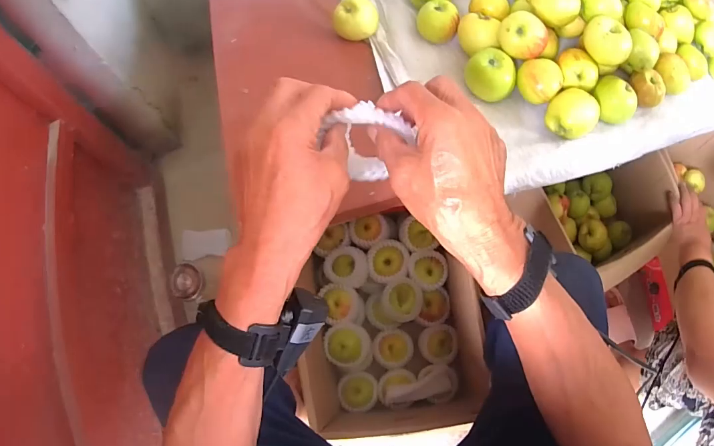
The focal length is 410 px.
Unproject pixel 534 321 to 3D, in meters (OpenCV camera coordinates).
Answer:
(0.126, 0.069, 0.267)

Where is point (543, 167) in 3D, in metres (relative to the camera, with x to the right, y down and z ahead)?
(0.219, -0.068, 0.445)

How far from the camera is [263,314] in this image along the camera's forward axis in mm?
278

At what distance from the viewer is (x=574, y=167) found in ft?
1.494

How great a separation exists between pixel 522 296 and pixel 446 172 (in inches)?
3.94

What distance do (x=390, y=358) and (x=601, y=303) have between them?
0.469 metres

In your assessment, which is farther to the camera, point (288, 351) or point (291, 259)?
point (288, 351)

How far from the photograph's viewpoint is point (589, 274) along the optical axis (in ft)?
1.113

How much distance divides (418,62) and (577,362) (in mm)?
415

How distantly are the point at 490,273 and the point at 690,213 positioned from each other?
0.577 metres

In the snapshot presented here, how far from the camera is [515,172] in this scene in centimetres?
44.2

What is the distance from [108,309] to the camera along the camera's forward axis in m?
0.613

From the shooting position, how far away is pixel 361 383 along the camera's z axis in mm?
724

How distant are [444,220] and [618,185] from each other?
68.5 centimetres

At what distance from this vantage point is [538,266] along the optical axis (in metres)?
0.267

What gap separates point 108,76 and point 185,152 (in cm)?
37.3

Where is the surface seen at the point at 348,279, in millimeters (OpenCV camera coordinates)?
(-15, 103, 746)

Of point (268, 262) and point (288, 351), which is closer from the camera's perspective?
point (268, 262)

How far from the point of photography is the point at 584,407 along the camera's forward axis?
0.261 metres

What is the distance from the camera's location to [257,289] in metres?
0.273
